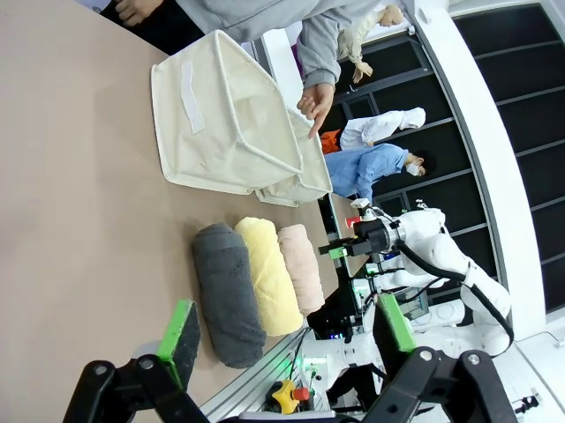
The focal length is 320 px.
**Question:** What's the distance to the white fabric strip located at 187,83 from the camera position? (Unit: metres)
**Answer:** 0.444 metres

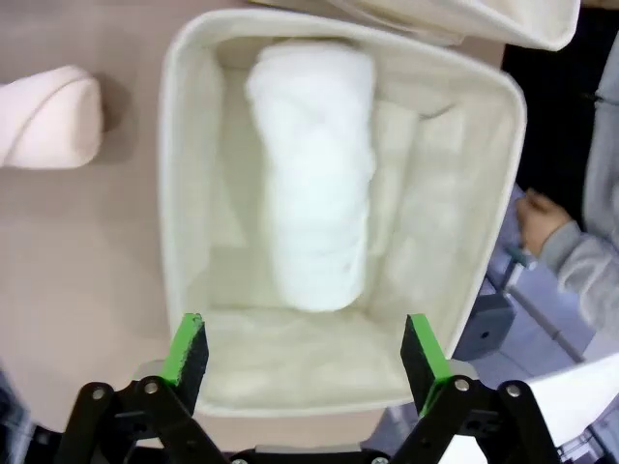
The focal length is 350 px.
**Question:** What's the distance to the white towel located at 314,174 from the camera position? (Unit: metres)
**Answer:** 0.224 metres

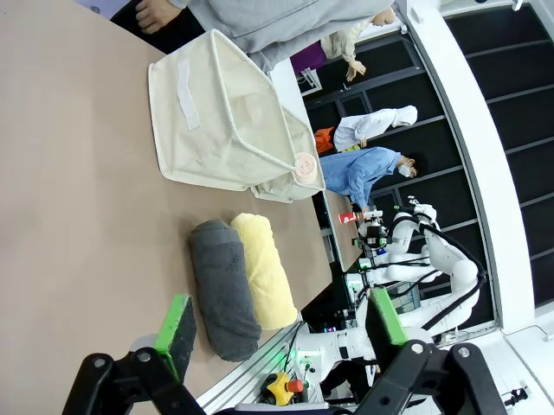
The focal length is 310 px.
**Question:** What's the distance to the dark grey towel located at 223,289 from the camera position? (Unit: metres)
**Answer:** 0.427 metres

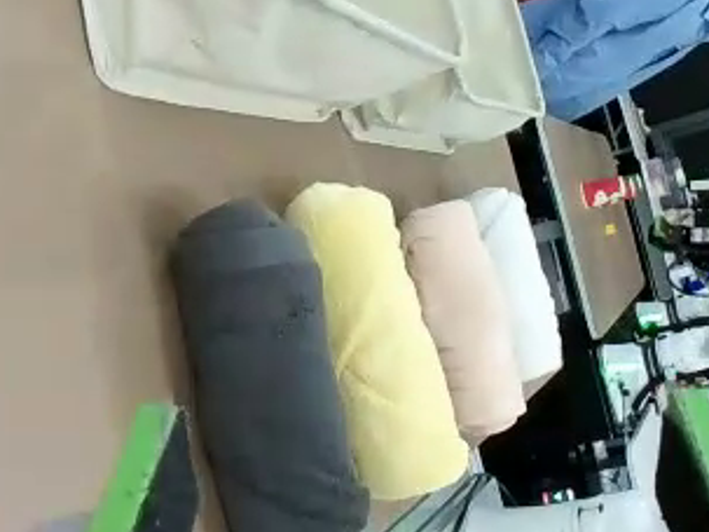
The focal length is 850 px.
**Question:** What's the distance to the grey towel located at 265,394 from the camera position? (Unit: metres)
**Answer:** 0.438 metres

